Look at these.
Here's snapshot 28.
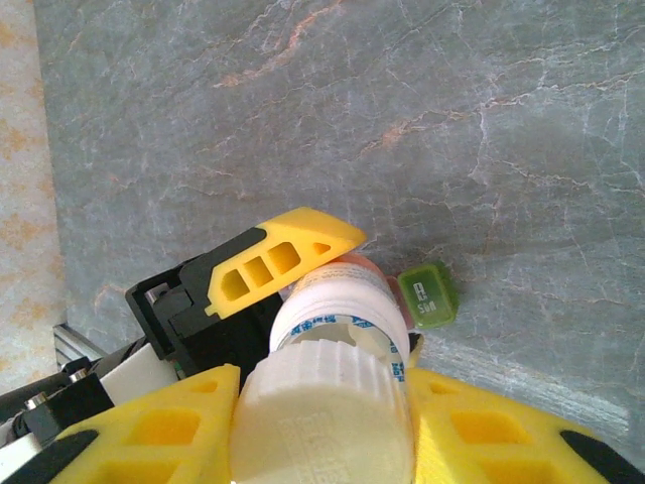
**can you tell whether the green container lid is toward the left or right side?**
right

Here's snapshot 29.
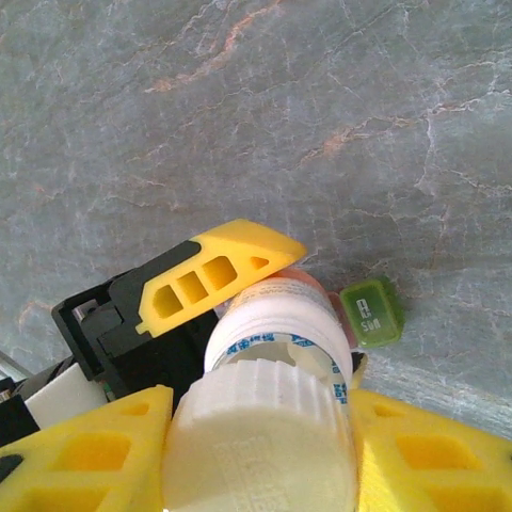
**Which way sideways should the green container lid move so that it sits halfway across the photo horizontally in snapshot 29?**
left

